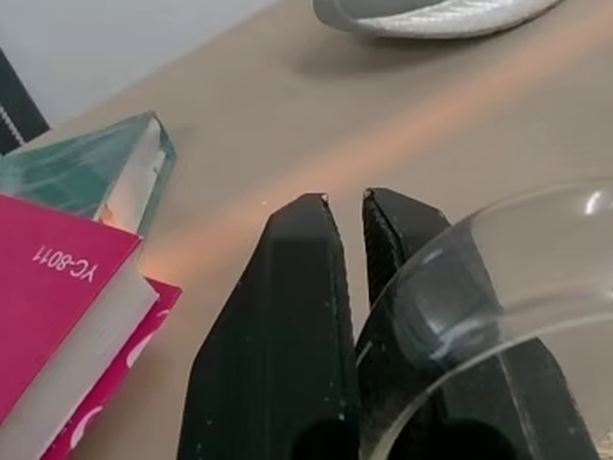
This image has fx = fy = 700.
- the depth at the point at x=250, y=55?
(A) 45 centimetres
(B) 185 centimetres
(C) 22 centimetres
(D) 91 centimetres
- (A)
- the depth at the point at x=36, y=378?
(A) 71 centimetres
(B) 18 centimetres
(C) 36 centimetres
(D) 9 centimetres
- (B)
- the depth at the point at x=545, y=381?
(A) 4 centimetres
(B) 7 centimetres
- (B)
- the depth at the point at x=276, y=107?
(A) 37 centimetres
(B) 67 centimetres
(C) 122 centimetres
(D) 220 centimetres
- (A)
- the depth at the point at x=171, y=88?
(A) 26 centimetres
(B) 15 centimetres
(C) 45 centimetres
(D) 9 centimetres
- (C)
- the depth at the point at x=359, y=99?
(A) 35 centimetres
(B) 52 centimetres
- (A)
